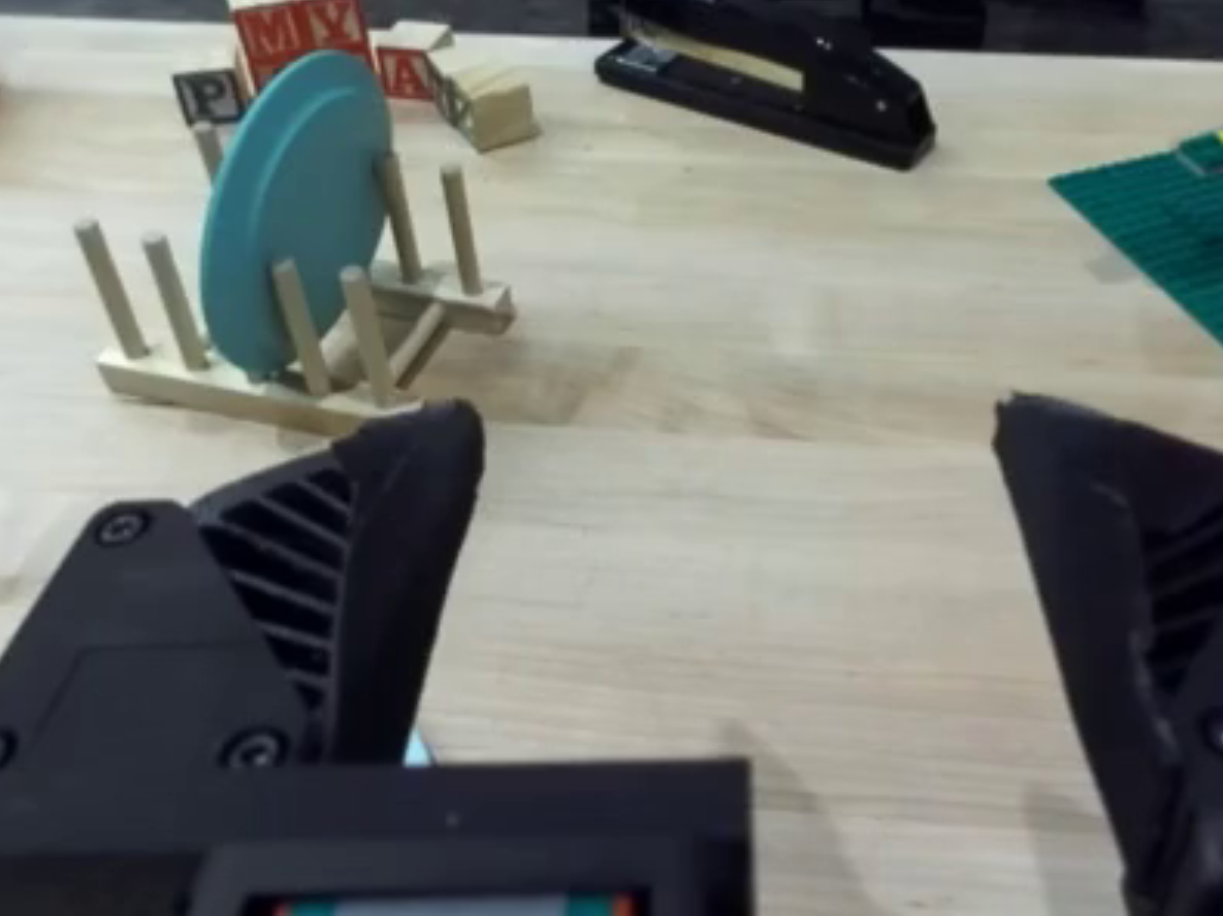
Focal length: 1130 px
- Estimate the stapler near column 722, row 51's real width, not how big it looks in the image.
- approx. 5.8 cm
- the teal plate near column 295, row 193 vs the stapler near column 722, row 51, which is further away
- the stapler
